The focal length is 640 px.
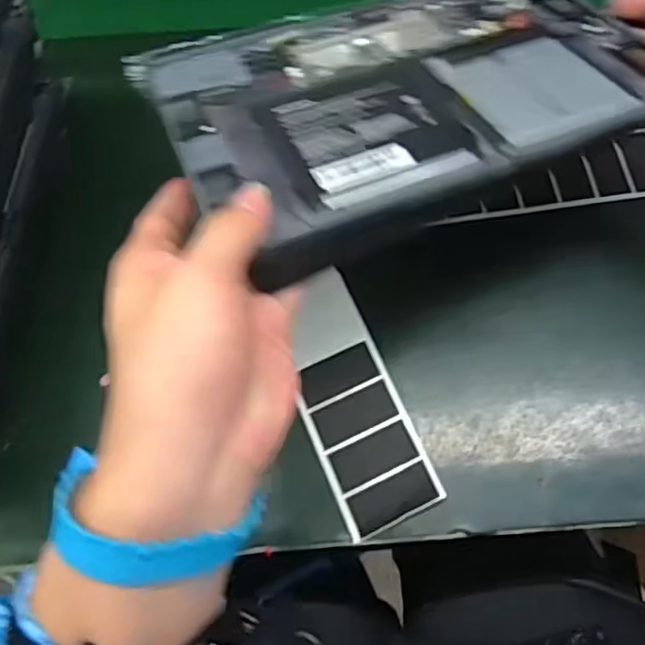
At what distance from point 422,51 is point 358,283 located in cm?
15.2

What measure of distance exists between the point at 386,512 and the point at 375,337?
0.343ft

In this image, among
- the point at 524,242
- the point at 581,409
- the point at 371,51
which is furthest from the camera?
the point at 524,242

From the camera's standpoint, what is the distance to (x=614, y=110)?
0.29 m

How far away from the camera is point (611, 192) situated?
0.42 meters

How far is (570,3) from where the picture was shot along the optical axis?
352 millimetres

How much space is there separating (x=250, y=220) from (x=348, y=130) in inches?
3.20

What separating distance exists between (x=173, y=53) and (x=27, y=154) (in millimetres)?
159

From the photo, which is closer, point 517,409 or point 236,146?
point 236,146

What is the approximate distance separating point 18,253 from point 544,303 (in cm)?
34.4

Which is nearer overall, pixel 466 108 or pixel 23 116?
pixel 466 108

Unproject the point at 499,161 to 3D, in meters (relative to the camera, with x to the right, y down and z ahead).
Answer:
(0.080, -0.073, 0.272)

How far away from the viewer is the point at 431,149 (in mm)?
281

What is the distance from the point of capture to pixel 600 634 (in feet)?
1.51

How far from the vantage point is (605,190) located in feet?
1.39

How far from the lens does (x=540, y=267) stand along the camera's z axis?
415 millimetres

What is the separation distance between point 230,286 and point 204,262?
1.2 cm

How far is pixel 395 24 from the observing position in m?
0.35

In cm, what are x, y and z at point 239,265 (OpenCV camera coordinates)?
(-3.0, -2.3, 24.0)

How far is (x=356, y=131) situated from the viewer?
11.69 inches

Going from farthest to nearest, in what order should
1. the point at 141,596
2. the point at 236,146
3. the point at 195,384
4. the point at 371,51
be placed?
1. the point at 371,51
2. the point at 236,146
3. the point at 141,596
4. the point at 195,384

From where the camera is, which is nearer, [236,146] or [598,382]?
[236,146]

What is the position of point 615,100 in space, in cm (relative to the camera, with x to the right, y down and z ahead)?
(14.5, -11.0, 29.1)
